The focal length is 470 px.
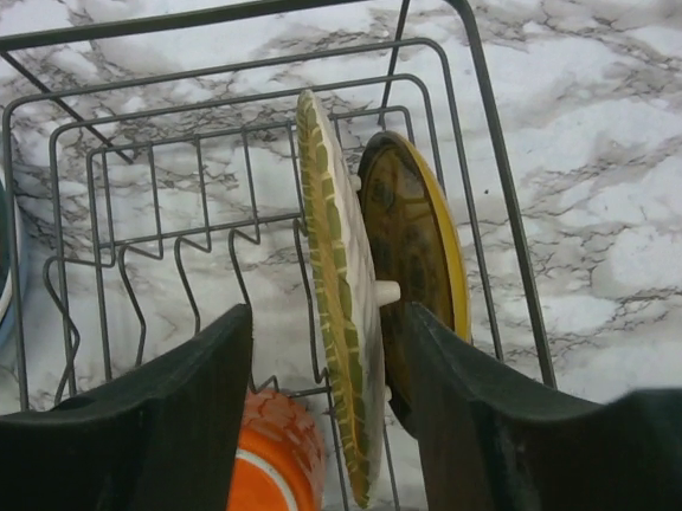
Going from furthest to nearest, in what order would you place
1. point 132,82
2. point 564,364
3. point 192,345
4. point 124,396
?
point 564,364, point 132,82, point 192,345, point 124,396

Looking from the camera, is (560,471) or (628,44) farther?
(628,44)

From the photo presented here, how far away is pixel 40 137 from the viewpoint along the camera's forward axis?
12.73 inches

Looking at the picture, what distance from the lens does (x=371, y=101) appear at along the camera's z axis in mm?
325

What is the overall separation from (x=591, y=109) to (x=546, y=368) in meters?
0.220

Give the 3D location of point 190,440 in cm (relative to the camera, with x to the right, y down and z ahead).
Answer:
(-2.9, 3.6, 9.0)

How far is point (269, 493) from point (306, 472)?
0.067 ft

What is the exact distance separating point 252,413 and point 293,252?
4.60 inches

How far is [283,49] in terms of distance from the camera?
33.0cm

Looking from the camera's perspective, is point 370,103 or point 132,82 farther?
point 370,103

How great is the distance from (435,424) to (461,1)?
18.9 centimetres

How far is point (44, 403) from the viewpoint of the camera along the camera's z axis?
0.302m

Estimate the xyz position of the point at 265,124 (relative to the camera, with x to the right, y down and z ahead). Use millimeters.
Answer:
(-52, -91, 321)

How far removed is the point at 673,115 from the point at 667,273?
0.114m

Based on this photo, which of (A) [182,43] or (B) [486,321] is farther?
(A) [182,43]

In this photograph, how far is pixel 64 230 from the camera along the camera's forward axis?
1.036ft

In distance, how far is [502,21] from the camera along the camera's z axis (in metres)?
0.332

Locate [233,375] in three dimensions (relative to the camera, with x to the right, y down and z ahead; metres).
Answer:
(-0.029, 0.032, 0.124)

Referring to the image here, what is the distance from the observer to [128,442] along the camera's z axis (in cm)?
6.6

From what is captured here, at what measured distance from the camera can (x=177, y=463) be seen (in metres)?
0.084

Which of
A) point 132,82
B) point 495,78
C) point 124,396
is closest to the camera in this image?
point 124,396

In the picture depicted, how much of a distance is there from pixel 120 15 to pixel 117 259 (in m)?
0.178

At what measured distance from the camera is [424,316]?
0.127 m
